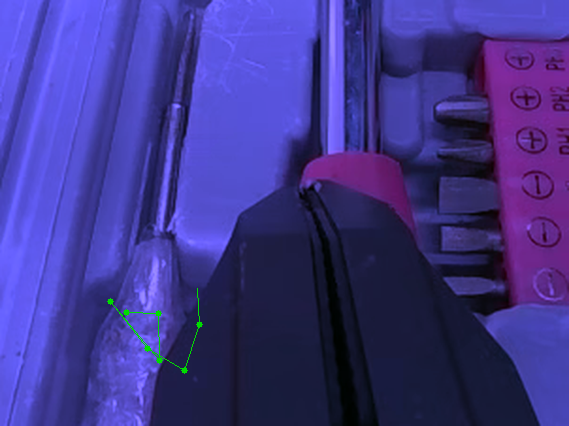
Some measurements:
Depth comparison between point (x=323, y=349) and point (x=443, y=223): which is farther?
point (x=443, y=223)
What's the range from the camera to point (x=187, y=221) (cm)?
11.3
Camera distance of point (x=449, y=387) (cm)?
6.3
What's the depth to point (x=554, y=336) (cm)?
10.1
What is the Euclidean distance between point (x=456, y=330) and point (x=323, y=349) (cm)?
1.3
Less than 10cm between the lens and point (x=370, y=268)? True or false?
true
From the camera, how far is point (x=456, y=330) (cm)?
6.9
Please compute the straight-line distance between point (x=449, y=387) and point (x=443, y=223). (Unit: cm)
5.7
